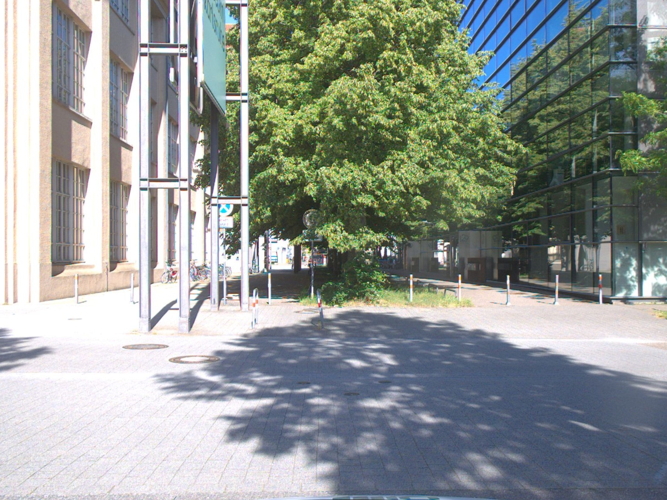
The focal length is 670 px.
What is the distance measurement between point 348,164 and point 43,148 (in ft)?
33.5

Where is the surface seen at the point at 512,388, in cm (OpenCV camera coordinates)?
(216, 161, 811)

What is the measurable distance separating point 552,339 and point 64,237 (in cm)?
1790

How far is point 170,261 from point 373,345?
3342 centimetres

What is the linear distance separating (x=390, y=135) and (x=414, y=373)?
1076cm

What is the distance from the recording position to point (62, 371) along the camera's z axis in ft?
31.1

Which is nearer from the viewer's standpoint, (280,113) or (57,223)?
(280,113)

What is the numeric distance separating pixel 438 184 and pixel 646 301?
751 cm

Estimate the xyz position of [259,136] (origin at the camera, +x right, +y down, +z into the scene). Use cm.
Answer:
(-244, -360, 2237)

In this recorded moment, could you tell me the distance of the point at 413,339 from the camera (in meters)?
13.8

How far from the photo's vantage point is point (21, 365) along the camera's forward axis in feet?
32.3

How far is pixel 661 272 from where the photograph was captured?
21.2 meters

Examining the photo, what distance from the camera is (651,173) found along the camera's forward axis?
2081 cm

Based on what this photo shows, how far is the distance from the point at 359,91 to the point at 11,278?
12.0 m

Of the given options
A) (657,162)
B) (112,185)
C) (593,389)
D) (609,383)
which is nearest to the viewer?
(593,389)

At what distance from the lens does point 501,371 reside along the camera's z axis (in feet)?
31.4

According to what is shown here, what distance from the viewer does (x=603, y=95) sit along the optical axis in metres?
23.7

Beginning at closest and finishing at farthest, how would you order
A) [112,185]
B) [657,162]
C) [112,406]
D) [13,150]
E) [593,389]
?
[112,406], [593,389], [657,162], [13,150], [112,185]

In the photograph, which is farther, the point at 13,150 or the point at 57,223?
the point at 57,223

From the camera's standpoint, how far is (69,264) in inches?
968

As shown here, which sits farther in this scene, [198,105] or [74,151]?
[74,151]

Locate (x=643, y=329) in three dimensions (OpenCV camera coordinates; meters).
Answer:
(7.25, 1.77, 15.57)

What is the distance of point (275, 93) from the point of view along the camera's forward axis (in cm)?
1934
